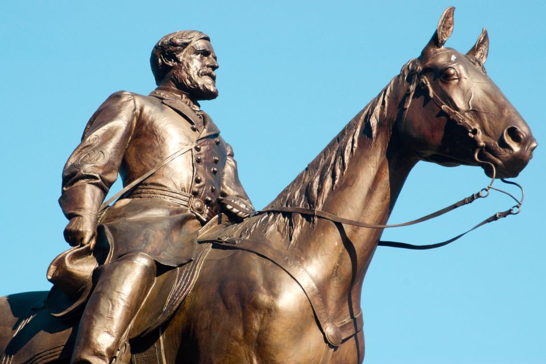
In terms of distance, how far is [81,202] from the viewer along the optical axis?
19.8 metres

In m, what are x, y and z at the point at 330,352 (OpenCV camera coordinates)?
(0.53, 1.58, 17.70)

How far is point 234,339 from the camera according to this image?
57.7 feet

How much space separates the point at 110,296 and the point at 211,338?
1204mm

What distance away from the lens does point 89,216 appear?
1972 centimetres

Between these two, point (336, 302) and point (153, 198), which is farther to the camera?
point (153, 198)

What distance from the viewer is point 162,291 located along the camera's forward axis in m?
18.8

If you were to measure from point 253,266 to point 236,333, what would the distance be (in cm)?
77

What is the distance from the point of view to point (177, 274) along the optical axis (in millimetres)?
18984

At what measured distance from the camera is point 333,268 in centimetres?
1803

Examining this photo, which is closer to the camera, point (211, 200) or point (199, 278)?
point (199, 278)

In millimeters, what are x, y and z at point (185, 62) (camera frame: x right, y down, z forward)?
(-1082, -1477, 23703)

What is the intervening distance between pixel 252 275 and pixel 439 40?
318cm

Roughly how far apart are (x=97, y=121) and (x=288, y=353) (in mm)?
5297

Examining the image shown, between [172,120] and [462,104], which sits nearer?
[462,104]

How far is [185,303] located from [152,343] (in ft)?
1.81

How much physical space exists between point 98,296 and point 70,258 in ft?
3.16

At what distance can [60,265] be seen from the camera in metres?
19.3

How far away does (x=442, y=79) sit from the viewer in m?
18.5

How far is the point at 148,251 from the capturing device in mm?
19125

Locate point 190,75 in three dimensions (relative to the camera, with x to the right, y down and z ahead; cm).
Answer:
(-102, -131, 2362)
